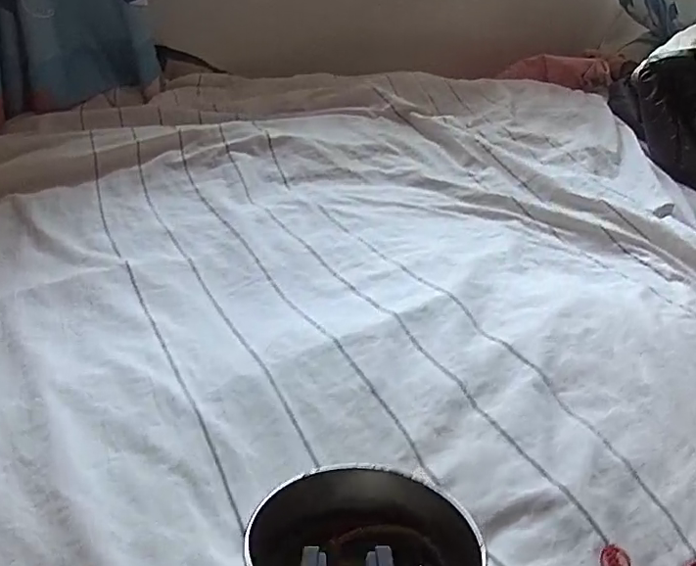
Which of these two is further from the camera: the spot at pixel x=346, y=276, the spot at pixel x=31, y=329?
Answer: Of the spot at pixel x=346, y=276 and the spot at pixel x=31, y=329, the more distant from the viewpoint is the spot at pixel x=346, y=276.
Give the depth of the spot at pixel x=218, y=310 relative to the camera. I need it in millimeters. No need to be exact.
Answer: From the viewpoint of this photo, the spot at pixel x=218, y=310 is 452 mm away.
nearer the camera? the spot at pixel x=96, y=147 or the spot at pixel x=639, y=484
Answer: In the comparison between the spot at pixel x=96, y=147 and the spot at pixel x=639, y=484, the closer to the camera is the spot at pixel x=639, y=484.
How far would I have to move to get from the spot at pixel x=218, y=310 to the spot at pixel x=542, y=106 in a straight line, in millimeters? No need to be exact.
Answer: The distance from the spot at pixel x=218, y=310 to the spot at pixel x=542, y=106 is 770 mm.
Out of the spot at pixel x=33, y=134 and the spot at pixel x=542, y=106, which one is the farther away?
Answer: From the camera's viewpoint, the farther of the spot at pixel x=33, y=134 and the spot at pixel x=542, y=106 is the spot at pixel x=542, y=106.
